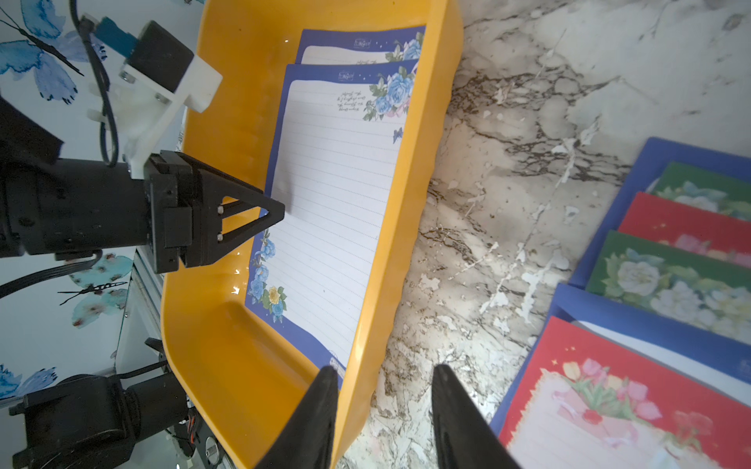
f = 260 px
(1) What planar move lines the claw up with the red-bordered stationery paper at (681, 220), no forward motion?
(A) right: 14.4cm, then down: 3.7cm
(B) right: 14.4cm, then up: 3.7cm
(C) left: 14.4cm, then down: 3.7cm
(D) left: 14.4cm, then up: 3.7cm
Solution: B
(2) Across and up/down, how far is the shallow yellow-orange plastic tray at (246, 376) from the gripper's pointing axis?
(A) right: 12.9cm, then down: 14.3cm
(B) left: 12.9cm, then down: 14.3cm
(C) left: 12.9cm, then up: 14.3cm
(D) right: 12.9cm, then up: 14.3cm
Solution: B
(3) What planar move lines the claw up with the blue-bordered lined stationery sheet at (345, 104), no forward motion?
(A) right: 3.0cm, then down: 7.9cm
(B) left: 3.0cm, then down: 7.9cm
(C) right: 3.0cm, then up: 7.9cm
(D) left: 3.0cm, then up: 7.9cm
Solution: D
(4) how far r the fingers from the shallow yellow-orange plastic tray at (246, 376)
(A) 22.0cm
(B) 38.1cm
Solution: A
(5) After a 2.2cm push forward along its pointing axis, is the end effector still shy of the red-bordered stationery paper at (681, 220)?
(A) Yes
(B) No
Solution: A
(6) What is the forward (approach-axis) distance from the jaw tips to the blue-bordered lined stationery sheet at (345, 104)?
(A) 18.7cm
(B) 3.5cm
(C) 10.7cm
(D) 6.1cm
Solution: A
